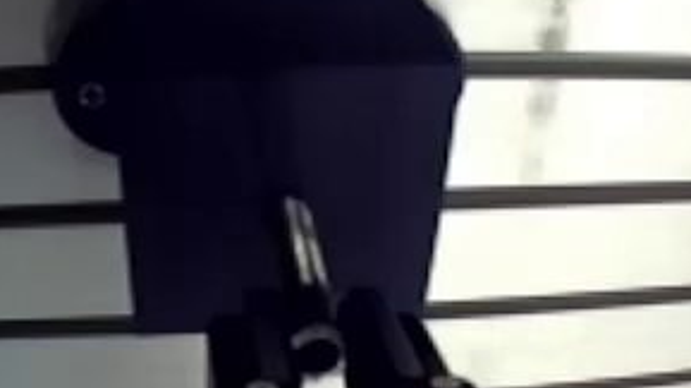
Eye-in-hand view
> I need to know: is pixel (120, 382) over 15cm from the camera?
Yes.
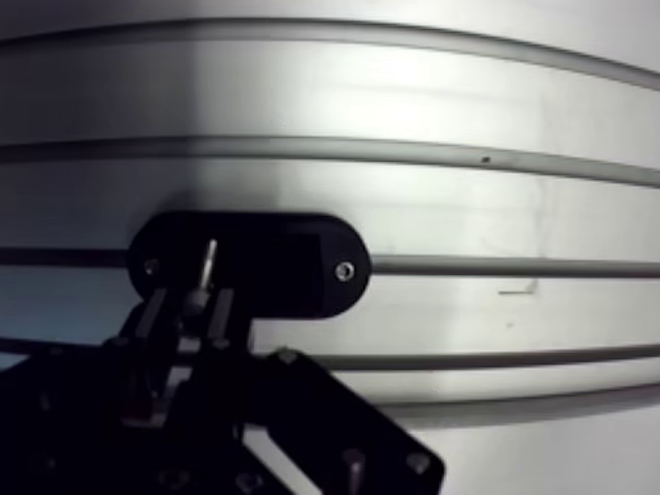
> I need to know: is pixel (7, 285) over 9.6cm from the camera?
Yes.
